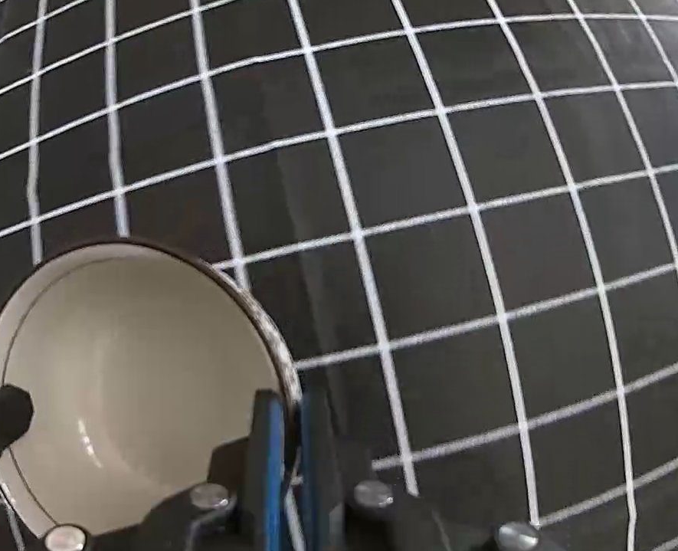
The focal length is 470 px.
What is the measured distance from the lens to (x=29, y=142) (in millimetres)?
207

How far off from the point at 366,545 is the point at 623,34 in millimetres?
279

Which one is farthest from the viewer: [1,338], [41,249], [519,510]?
[41,249]

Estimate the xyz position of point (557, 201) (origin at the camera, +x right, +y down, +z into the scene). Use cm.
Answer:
(9.9, -3.3, 19.4)

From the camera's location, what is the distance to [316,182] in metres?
0.20

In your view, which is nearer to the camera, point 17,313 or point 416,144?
point 17,313

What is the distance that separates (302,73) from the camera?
0.674ft

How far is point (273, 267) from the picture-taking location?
19.3cm

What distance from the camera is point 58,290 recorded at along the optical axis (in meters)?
0.12

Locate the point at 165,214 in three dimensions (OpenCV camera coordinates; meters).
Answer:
(-0.077, -0.027, 0.198)

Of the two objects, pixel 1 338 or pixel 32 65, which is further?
pixel 32 65

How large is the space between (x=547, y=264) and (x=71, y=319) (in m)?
0.18

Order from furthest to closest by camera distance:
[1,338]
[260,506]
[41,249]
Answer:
[41,249]
[1,338]
[260,506]

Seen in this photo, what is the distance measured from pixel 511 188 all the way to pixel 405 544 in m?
0.17

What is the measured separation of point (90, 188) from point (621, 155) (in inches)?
10.27

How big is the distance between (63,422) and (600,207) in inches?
9.29

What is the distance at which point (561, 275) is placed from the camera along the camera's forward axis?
0.19 m

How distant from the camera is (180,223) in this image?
0.20m

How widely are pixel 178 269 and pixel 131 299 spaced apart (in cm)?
2.0

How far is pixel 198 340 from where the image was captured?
5.15 inches

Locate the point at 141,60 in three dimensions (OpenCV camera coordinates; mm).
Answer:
(-100, -113, 210)

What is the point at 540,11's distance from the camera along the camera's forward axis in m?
0.21

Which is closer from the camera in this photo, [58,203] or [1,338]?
[1,338]
